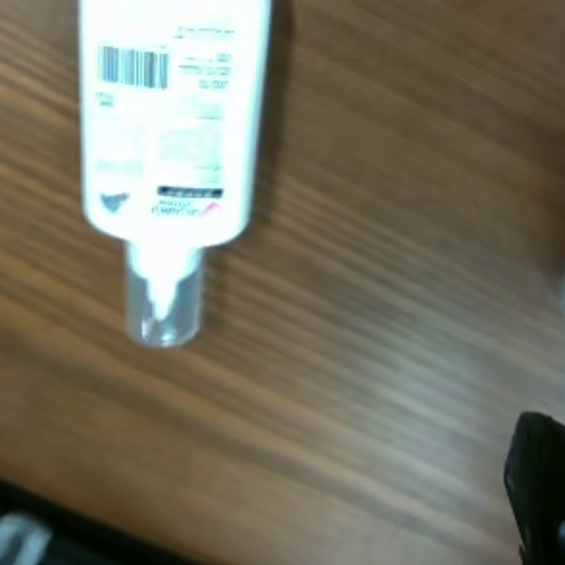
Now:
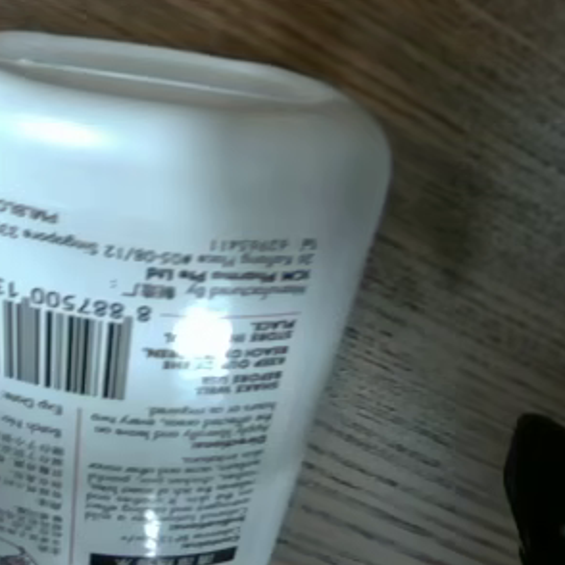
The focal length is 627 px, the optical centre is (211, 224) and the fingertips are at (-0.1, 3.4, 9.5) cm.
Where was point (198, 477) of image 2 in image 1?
[202, 137]
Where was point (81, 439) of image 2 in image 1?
[152, 113]
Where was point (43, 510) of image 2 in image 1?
[136, 160]
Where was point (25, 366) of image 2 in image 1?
[129, 77]
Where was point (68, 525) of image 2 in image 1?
[147, 167]
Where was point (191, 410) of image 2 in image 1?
[196, 97]
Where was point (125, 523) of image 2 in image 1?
[173, 164]
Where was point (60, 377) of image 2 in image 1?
[142, 80]
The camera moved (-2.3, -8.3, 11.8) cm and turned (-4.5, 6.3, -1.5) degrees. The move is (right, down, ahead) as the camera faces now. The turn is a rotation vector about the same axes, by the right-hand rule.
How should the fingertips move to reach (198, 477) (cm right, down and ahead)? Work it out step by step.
Match in image 1: (202, 137)
Lens distortion: small
With the camera's turn undone = (202, 137) rotated by (4.5, -6.3, 1.5) degrees = (135, 84)
Shift in y = 84 - 477 = -393 px
Pixels from centre = 84 - 224 = -140 px
Depth = (focal length · move down - pixels from centre · move ahead) / shift = (627 · (-8.3) - (-140) · 11.8) / (-393) = (-5204.1 - (-1652)) / (-393) = -3552.1 / (-393) = 9.0 cm
Right of the camera = (x - centre x) · depth / focal length = (198 - 211) · 9.0 / 627 = -0.2 cm
Down from the camera = (y - centre y) · depth / focal length = (477 - 224) · 9.0 / 627 = 3.6 cm
Offset = (right, down, depth) - fingertips = (-0.2, 3.6, 9.0) - (-0.1, 3.4, 9.5) = (-0.1, 0.2, -0.5) cm
Is that point where the fingertips would close? yes
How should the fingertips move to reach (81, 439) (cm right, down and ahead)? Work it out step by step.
Match in image 1: (152, 113)
Lens distortion: small
With the camera's turn undone = (152, 113) rotated by (4.5, -6.3, 1.5) degrees = (83, 57)
Shift in y = 57 - 439 = -382 px
Pixels from centre = 57 - 224 = -167 px
Depth = (focal length · move down - pixels from centre · move ahead) / shift = (627 · (-8.3) - (-167) · 11.8) / (-382) = (-5204.1 - (-1970.6)) / (-382) = -3233.5 / (-382) = 8.5 cm
Right of the camera = (x - centre x) · depth / focal length = (81 - 211) · 8.5 / 627 = -1.8 cm
Down from the camera = (y - centre y) · depth / focal length = (439 - 224) · 8.5 / 627 = 2.9 cm
Offset = (right, down, depth) - fingertips = (-1.8, 2.9, 8.5) - (-0.1, 3.4, 9.5) = (-1.7, -0.5, -1.0) cm
Is that point where the fingertips would close? yes
